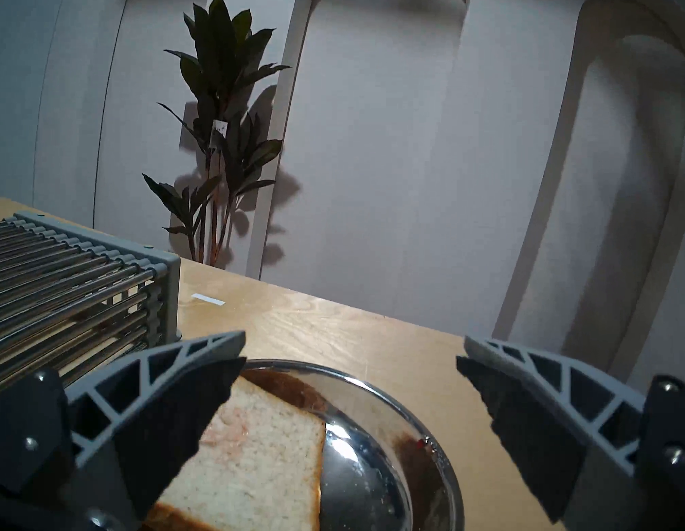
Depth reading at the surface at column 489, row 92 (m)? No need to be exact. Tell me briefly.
Approximately 1.3 meters.
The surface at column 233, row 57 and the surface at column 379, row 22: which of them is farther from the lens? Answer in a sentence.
The more distant is the surface at column 379, row 22.
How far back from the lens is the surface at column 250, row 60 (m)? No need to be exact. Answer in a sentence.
The surface at column 250, row 60 sits about 1.4 meters away.
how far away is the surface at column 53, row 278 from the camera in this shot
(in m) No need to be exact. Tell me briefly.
Maybe 0.2 meters.
